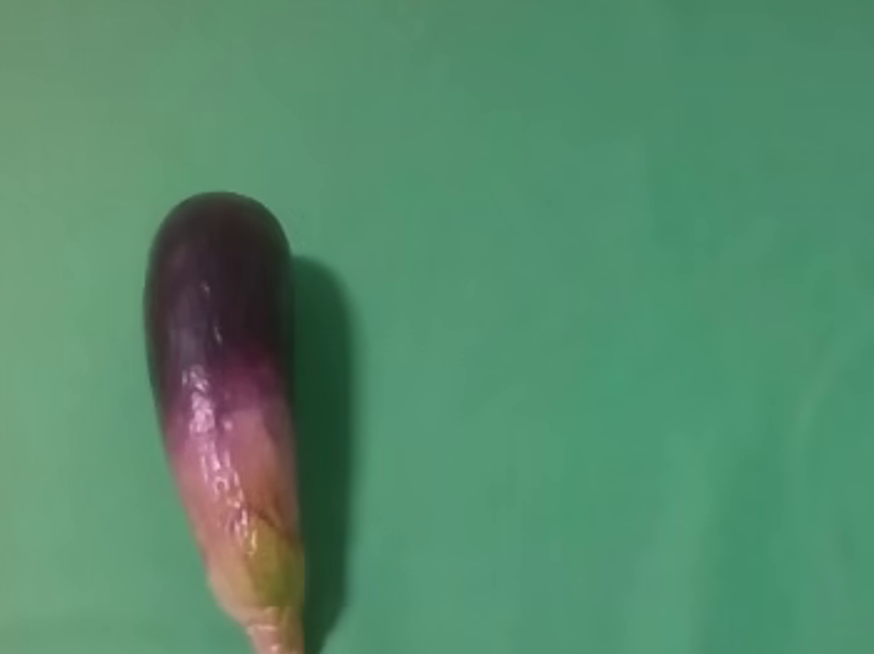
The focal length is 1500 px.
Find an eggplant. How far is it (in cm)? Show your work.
Pixel: (216, 300)
Endpoints: (165, 446), (292, 441)
Apparent span = sqrt((292 - 165)^2 + (446 - 441)^2) = 127 px
True span ≈ 3.5 cm
Depth = focal length * true span / apparent span = 1500 * 3.5 / 127 = 41.3 cm
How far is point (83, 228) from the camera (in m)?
0.541
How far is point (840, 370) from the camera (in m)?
0.486
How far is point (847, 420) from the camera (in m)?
0.471
